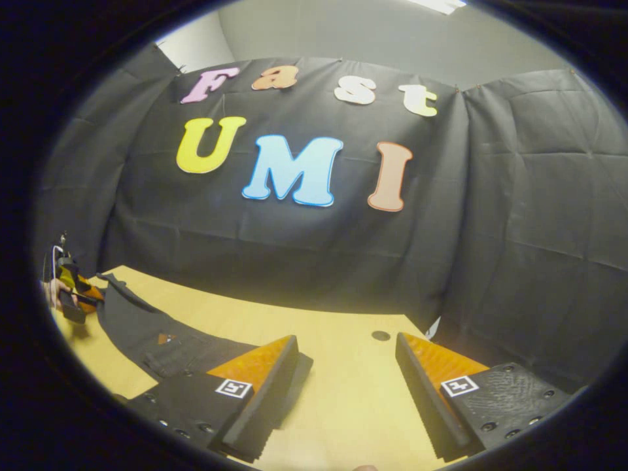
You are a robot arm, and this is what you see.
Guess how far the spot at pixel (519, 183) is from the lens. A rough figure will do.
22 in
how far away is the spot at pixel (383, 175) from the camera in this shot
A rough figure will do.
33 in
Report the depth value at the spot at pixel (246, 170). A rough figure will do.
32 in
